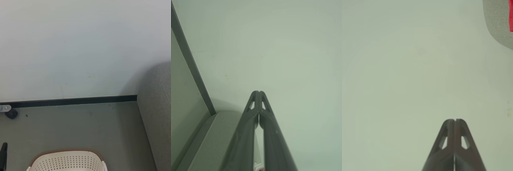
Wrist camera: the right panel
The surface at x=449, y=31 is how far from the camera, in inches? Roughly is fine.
Somewhere near 22 inches.
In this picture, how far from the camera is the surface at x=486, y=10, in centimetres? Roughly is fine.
The surface at x=486, y=10 sits about 43 centimetres away.
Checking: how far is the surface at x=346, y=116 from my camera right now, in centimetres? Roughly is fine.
Estimated at 65 centimetres.
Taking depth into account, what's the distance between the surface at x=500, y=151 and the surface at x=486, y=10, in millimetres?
Around 510 millimetres, point to point.
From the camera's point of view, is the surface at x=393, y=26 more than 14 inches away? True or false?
true
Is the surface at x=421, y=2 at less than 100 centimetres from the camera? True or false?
true
